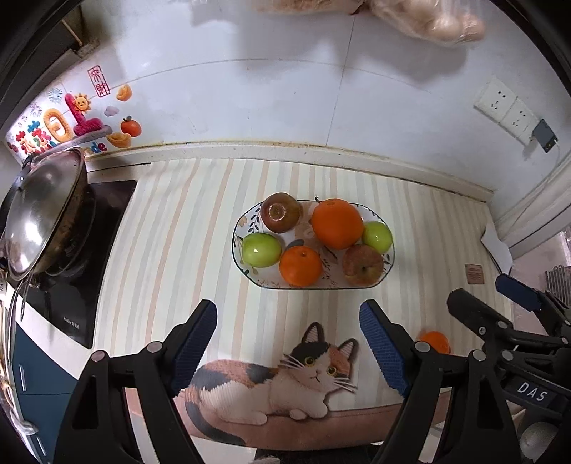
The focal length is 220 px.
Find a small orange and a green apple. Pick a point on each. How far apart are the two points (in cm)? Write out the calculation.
Small orange: pixel (301, 266), depth ~ 30.4 cm
Green apple: pixel (261, 249), depth ~ 31.1 cm
Gap across the image ~ 6.0 cm
Depth gap = 31.1 - 30.4 = 0.7 cm
Total distance = sqrt(gap across the image**2 + depth gap**2) = sqrt(6.0**2 + 0.7**2) = 6.0 cm
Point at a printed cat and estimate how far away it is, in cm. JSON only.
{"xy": [286, 378], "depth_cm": 28.8}
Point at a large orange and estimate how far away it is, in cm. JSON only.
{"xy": [337, 223], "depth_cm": 31.3}
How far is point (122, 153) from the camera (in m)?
0.42
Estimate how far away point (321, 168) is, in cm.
45.3
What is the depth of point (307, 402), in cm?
27.2
